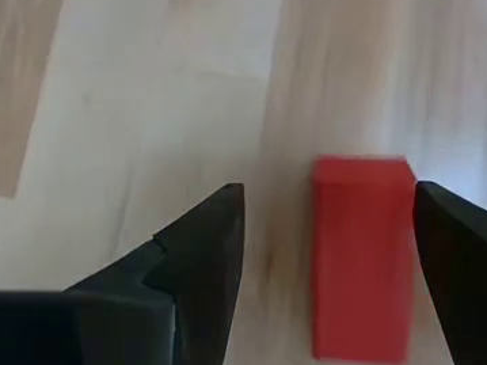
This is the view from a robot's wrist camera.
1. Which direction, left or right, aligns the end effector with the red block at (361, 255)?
The red block at (361, 255)? right.
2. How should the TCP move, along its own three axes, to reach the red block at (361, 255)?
Move the gripper 0.012 m to the right, 0.021 m down and 0.008 m forward.
